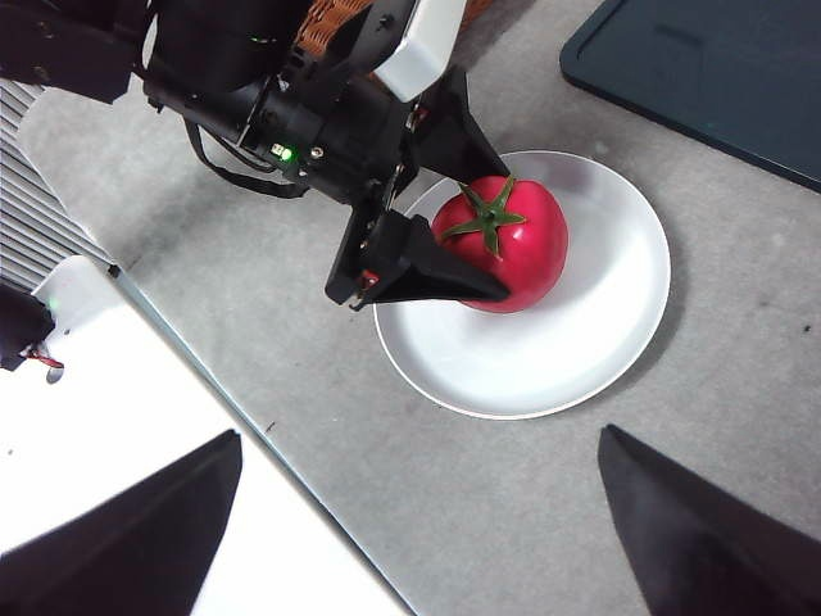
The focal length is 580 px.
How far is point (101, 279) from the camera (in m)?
0.517
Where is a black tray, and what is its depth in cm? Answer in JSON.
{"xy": [725, 71], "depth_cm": 38.3}
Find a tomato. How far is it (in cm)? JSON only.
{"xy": [506, 225], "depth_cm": 30.6}
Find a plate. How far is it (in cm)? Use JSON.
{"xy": [534, 362], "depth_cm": 35.0}
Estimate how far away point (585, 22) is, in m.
0.437
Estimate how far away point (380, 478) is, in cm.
35.8
